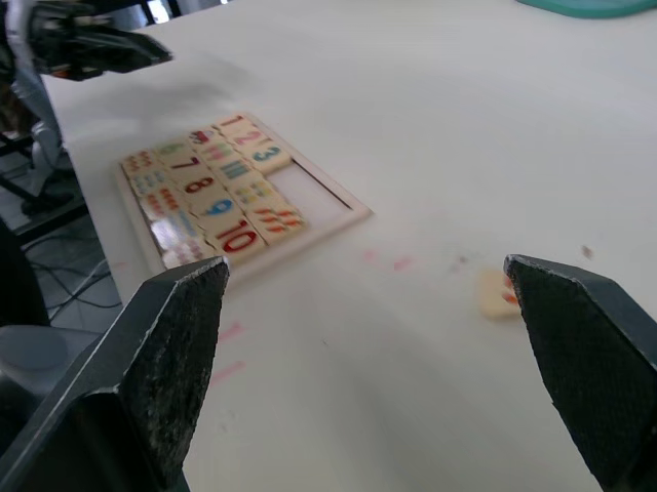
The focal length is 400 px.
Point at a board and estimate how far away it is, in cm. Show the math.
Pixel: (227, 190)
Opposite edges: (137, 237), (315, 166)
Span in pixels = √((315 − 137)² + (237 − 166)²) = 192 px
Real span ≈ 12.9 cm
Depth = focal length × real span ÷ span in pixels = 400 × 12.9 ÷ 192 = 26.9 cm
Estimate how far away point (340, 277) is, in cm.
20.9
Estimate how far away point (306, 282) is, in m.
0.210
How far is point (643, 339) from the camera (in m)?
0.061
